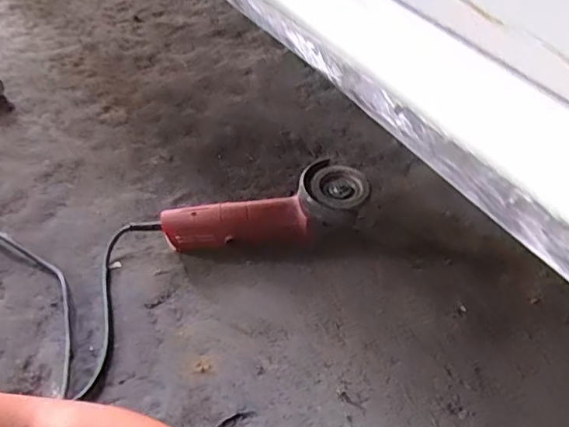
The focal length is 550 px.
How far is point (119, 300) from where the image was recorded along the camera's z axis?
2.350 ft

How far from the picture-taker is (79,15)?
121.6 centimetres

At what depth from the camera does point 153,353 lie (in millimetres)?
665

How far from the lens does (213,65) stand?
101.6 cm

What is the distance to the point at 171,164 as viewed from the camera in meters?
0.866

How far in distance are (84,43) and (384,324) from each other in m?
0.835

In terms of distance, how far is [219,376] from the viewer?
64.8 centimetres

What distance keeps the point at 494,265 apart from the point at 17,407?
0.657m

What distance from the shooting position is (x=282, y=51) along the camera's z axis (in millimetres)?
1024

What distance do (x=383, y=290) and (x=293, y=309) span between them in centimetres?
12.3

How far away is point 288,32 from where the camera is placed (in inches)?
12.99

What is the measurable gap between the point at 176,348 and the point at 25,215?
329 mm

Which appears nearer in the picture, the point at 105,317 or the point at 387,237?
the point at 105,317

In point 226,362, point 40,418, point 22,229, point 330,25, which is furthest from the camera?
point 330,25

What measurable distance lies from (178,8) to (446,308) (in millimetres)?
810

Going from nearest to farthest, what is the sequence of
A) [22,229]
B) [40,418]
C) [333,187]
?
[40,418] < [333,187] < [22,229]

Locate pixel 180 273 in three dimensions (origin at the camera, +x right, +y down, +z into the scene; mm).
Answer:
(-140, 81, 739)

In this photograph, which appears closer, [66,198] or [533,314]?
[533,314]

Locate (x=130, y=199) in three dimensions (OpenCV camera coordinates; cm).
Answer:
(-23.6, -2.1, 83.4)

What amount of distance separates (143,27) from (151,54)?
12.4 centimetres

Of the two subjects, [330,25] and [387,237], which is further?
[330,25]

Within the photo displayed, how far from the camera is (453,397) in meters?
0.648

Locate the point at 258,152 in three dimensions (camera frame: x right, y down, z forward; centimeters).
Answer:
(-4.1, -9.7, 88.4)
